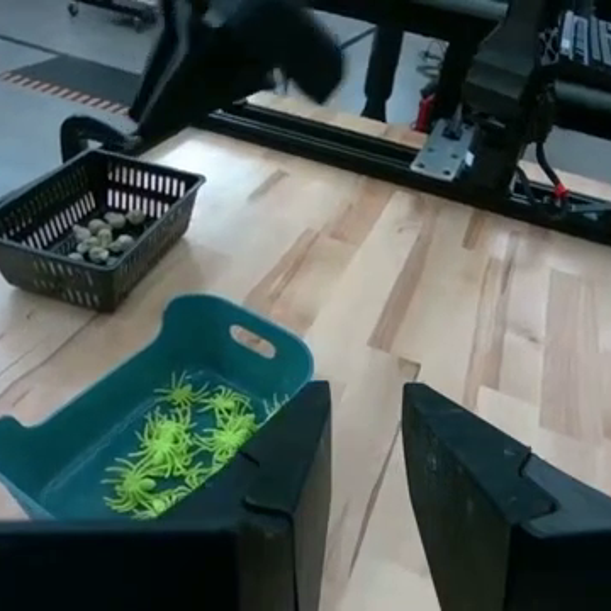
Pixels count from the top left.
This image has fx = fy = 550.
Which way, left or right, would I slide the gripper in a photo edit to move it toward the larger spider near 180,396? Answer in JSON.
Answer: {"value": "left"}
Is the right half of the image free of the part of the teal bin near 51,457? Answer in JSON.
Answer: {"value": "yes"}
